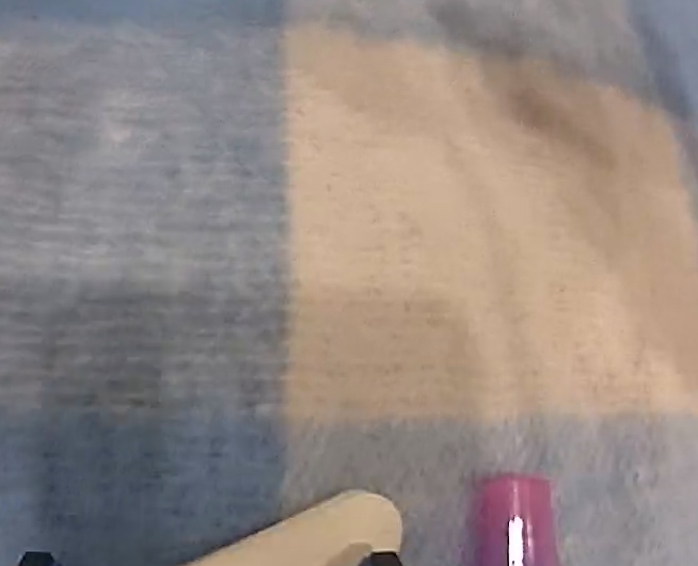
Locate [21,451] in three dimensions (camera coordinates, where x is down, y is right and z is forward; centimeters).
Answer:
(3.2, -6.3, 11.2)

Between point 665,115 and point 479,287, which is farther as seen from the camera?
point 665,115

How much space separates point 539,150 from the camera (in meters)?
0.172

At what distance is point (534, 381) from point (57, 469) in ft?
0.352

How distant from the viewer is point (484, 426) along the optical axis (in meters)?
0.142

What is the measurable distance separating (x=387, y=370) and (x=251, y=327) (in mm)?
31

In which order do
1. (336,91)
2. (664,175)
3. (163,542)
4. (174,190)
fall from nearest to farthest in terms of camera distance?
(163,542) < (174,190) < (336,91) < (664,175)

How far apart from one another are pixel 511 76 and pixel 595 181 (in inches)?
1.45

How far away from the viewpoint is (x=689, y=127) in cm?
19.8

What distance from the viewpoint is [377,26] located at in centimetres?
17.0

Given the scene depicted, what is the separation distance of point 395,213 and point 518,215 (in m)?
0.034

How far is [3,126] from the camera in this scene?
132mm

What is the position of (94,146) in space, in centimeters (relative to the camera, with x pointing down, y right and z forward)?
(-3.2, -5.5, 13.6)

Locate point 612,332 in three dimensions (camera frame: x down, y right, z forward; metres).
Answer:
(0.010, 0.069, 0.161)

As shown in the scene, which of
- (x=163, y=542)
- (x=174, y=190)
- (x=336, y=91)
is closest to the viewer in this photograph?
(x=163, y=542)

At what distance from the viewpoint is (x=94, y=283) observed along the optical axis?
12.7 cm

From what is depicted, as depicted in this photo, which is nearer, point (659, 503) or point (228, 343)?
point (228, 343)

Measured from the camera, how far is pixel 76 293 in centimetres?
12.5

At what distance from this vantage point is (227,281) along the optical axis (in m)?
0.135

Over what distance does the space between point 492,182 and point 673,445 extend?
0.084m

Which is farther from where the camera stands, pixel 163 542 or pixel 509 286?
pixel 509 286

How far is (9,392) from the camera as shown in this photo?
11.5cm

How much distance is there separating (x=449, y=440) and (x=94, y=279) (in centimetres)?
8.3
